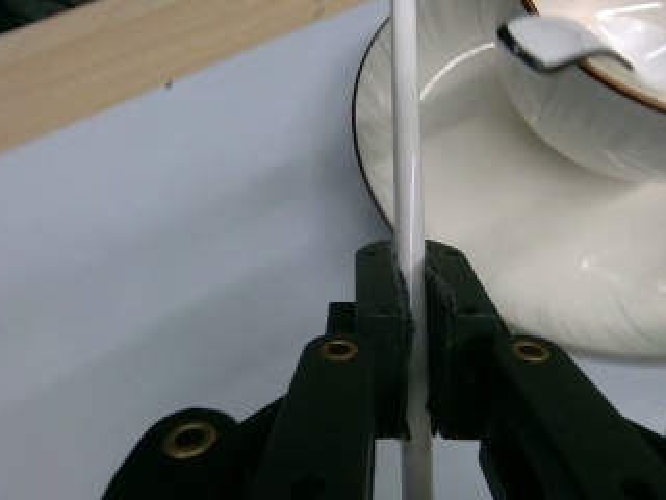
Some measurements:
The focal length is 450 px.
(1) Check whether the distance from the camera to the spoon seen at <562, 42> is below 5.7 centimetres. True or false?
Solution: False
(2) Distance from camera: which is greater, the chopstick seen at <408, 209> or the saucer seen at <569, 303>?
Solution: Farther: the saucer
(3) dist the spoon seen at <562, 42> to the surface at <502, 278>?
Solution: Around 8.5 centimetres.
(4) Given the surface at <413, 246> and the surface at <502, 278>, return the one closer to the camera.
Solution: Looks like the surface at <413, 246>.
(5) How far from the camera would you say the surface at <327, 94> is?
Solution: 20.6 centimetres, roughly.
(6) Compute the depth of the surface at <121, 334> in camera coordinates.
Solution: The depth is 17.0 centimetres.
